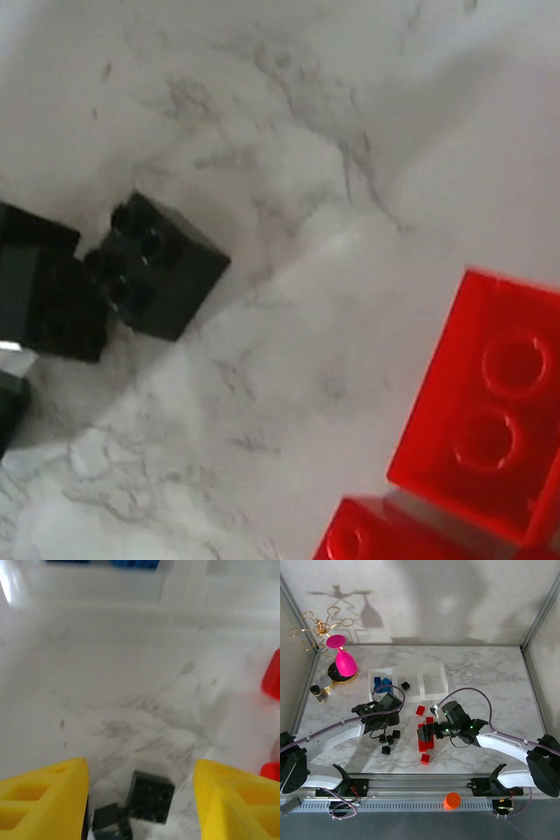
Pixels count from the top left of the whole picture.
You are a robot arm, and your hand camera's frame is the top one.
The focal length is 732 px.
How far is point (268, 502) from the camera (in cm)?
19.6
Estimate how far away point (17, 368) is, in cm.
26.4
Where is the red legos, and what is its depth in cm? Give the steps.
Pixel: (514, 399)
Edges: (465, 517), (553, 290)
Size in pixels = sqrt((553 - 465)**2 + (517 - 290)**2) = 243 px
Physical size ~ 4.7 cm
Depth = focal length * physical size / size in pixels = 732 * 4.7 / 243 = 14.2 cm
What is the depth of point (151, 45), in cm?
25.3
